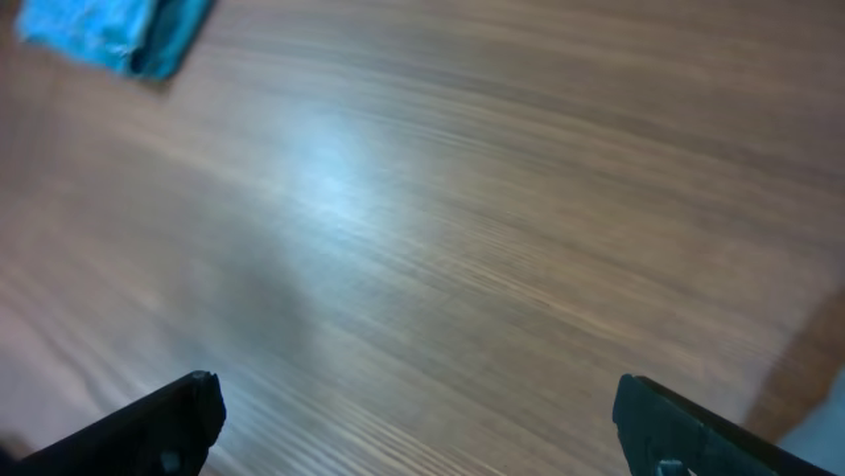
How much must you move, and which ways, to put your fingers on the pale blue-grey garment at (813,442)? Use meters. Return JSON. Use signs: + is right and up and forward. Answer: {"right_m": 0.241, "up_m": -0.150, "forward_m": 0.115}
